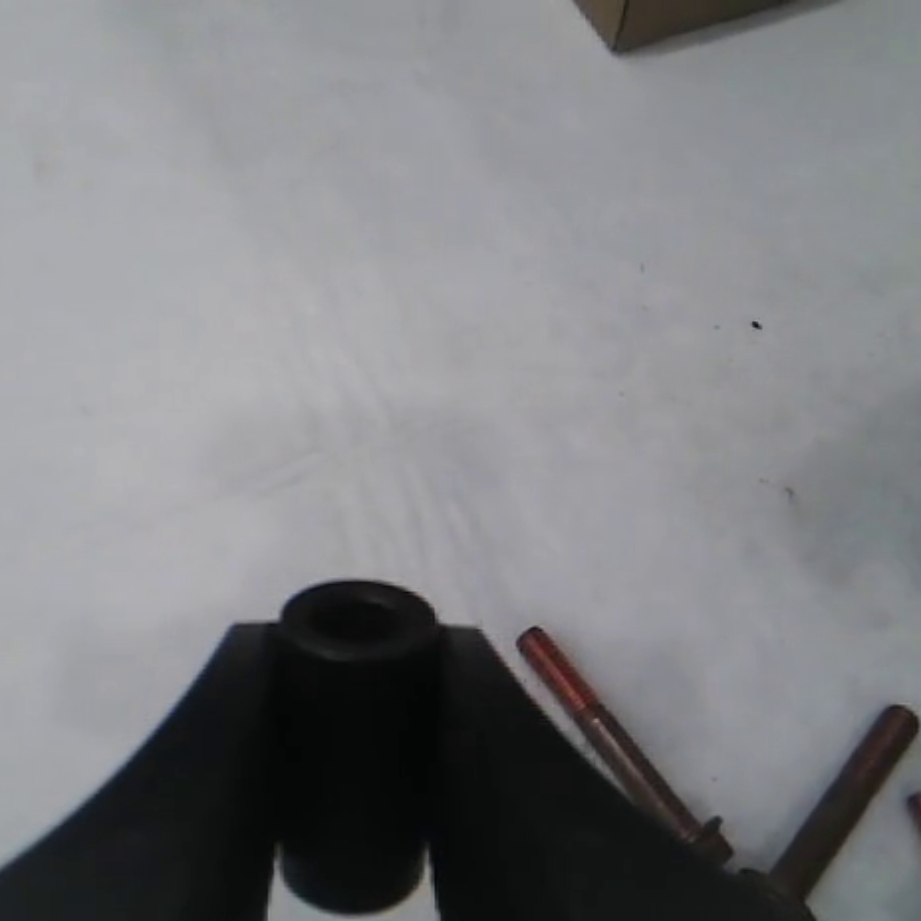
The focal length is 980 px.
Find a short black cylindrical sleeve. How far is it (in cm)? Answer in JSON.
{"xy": [354, 785], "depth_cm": 10.7}
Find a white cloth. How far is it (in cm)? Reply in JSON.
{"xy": [112, 296], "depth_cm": 34.4}
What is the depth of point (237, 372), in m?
0.328
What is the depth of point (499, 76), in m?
0.391
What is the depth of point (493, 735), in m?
0.089
